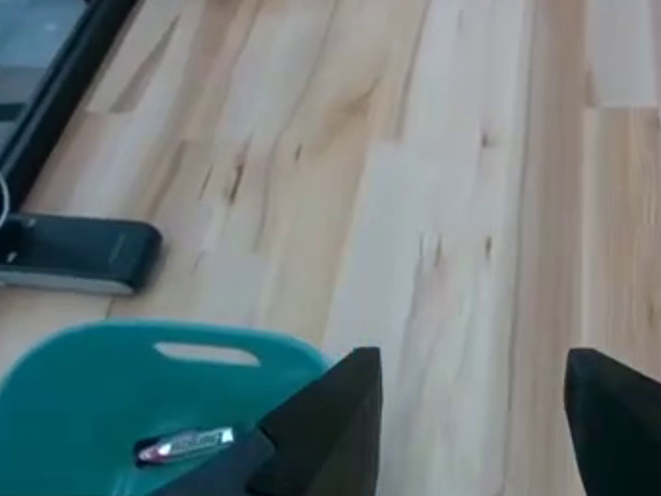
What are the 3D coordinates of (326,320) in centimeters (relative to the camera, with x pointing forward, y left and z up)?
(33.7, 0.1, -3.9)

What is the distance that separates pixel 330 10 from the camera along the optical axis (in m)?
0.482

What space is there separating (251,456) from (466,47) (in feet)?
1.324

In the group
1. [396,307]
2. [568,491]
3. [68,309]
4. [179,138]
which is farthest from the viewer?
[179,138]

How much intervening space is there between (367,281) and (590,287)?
118 millimetres

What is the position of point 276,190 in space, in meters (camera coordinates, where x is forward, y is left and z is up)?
(0.397, 0.032, 0.035)

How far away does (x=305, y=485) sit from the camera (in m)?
0.061

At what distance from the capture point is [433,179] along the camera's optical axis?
37.0cm

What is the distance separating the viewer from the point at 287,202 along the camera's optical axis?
0.389m

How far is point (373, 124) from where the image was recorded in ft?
1.333

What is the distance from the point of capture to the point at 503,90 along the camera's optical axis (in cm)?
39.5

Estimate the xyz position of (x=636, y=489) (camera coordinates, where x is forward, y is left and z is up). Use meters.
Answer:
(0.074, -0.039, -0.031)

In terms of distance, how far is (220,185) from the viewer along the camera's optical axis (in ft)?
1.351

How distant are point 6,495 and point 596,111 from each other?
14.08 inches

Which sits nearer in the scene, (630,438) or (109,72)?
(630,438)

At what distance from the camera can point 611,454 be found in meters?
0.082

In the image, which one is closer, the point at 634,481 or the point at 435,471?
the point at 634,481

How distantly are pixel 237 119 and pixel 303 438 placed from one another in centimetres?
38.9

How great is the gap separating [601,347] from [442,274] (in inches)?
3.56

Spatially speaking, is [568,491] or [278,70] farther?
[278,70]

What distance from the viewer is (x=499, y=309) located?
31.3 cm

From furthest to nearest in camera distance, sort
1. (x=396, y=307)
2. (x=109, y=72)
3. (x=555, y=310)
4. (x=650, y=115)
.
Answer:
(x=109, y=72) → (x=650, y=115) → (x=396, y=307) → (x=555, y=310)

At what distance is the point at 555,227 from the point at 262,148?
195 millimetres
